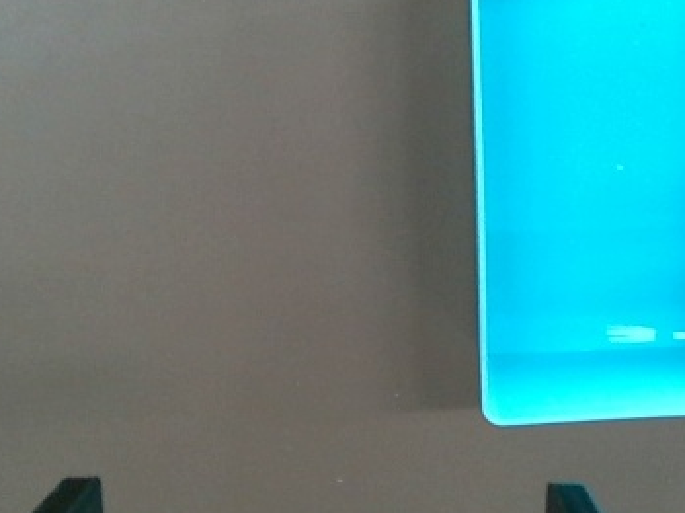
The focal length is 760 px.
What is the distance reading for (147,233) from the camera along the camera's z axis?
61.4 cm

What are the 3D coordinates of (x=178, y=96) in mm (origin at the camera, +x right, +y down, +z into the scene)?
(-126, -124, 585)

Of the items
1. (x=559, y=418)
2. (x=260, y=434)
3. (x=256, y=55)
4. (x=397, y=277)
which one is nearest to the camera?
(x=559, y=418)

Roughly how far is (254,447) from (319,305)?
0.140 metres

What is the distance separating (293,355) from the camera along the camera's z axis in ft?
2.078

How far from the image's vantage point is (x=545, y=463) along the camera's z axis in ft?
2.114

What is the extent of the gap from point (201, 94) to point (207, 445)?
0.971ft

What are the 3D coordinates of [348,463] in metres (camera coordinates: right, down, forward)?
(0.006, 0.177, 0.655)

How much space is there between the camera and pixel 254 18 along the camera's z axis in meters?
0.567

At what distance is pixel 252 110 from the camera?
585 mm

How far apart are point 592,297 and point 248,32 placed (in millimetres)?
343

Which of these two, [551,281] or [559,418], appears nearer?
[559,418]

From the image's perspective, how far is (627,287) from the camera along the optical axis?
23.74 inches

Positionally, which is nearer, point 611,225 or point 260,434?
point 611,225

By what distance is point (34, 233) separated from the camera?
0.620 meters

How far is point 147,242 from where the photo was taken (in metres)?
0.616

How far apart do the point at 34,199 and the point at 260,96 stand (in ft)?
0.660
